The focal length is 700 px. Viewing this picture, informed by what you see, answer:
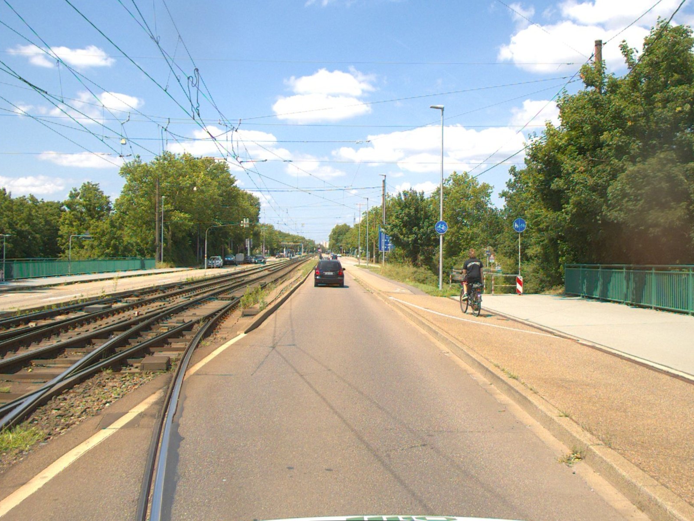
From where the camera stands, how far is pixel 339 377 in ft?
29.8

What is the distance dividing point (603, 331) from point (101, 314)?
42.3ft

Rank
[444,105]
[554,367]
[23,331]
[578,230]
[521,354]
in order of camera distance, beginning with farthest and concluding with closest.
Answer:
[444,105] > [578,230] > [23,331] > [521,354] > [554,367]

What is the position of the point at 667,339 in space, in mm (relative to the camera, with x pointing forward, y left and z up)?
(13500, -6251, -1458)

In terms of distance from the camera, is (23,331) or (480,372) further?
(23,331)

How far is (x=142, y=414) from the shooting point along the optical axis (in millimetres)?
6621

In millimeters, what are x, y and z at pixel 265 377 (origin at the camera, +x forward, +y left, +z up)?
(9085, 1050, -1432)

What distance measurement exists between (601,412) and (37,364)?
8413 millimetres

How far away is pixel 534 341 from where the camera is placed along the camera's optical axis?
12941 millimetres

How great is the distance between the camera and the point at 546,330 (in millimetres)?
15536

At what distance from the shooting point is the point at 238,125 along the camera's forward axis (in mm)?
30142

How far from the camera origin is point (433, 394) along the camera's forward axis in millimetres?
8017

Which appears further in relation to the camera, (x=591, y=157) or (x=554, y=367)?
(x=591, y=157)

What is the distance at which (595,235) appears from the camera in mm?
27249

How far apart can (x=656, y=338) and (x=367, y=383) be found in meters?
7.68

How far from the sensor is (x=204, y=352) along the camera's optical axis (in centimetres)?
1109

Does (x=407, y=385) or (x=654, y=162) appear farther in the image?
(x=654, y=162)

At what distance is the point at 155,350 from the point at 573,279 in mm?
21953

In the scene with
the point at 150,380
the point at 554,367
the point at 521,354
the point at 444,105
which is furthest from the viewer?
the point at 444,105

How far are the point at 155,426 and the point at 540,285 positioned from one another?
105 ft

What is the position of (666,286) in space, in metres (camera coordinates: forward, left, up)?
(20.40, -9.42, -0.74)

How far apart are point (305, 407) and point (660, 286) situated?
1683 centimetres

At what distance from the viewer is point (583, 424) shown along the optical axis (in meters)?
6.11
